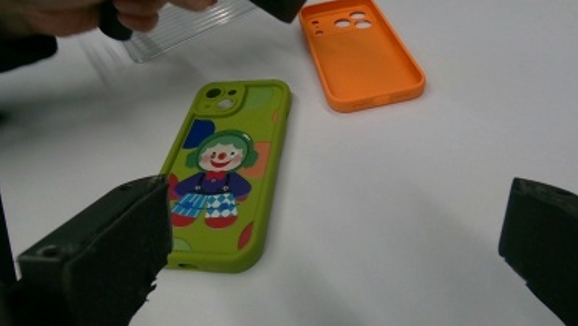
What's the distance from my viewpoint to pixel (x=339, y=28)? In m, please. It's 0.325 m away.
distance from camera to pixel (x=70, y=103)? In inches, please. That's 12.4 in.
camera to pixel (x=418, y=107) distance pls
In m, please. Its depth is about 0.242 m.
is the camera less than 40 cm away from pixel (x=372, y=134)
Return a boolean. true
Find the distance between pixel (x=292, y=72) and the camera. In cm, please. Somewhere near 29.2 cm.
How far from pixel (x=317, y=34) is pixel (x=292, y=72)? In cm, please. Around 5.9 cm.
